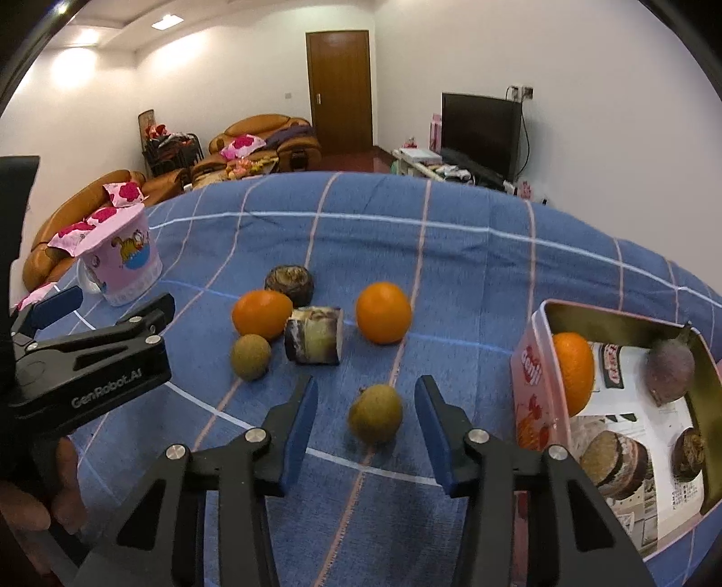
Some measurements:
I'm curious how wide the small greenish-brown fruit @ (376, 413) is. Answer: about 2.5 cm
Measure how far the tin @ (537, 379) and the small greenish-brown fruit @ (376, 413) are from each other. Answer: about 8.2 cm
